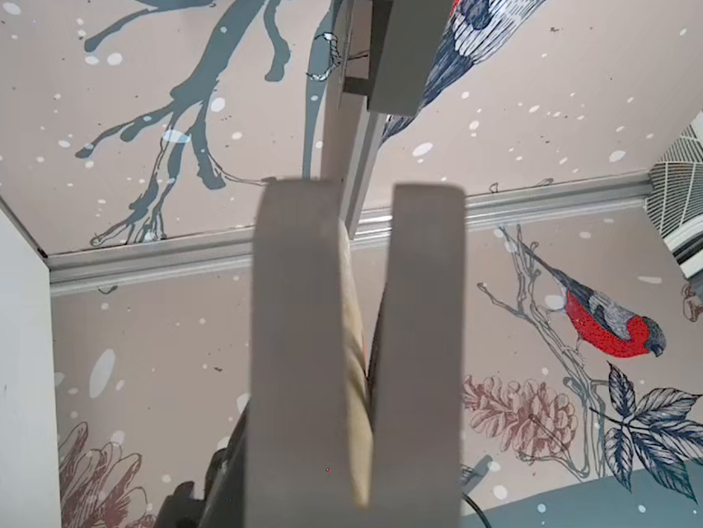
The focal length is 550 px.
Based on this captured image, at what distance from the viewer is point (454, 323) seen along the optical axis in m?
0.07

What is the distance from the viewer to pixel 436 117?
2.425ft

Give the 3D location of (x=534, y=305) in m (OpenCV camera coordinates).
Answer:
(0.275, 0.064, 0.850)

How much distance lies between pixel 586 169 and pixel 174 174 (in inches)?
25.16

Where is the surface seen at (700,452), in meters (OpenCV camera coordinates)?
(0.474, 0.243, 0.747)

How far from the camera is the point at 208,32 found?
550 millimetres

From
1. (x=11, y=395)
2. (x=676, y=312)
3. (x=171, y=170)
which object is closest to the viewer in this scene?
(x=11, y=395)

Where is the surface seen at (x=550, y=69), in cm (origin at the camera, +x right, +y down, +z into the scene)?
(24.0, -21.4, 71.7)

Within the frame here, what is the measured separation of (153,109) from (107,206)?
174 millimetres

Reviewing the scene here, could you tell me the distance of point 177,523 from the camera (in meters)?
0.16

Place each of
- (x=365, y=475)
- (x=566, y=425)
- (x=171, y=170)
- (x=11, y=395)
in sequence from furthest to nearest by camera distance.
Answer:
(x=566, y=425) > (x=171, y=170) > (x=11, y=395) > (x=365, y=475)

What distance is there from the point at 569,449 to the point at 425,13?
58.7 centimetres

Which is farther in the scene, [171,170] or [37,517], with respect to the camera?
[171,170]

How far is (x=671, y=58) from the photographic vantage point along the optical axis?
754 millimetres

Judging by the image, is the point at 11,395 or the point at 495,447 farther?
the point at 495,447

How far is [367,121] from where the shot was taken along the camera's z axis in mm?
633

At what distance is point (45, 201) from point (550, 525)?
2.422 ft

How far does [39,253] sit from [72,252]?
0.04m

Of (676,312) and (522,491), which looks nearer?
(522,491)

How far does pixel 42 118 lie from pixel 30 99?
0.02 m

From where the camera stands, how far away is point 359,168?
2.293 feet

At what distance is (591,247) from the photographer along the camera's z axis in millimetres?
917

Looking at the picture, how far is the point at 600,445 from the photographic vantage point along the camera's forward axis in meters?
0.74
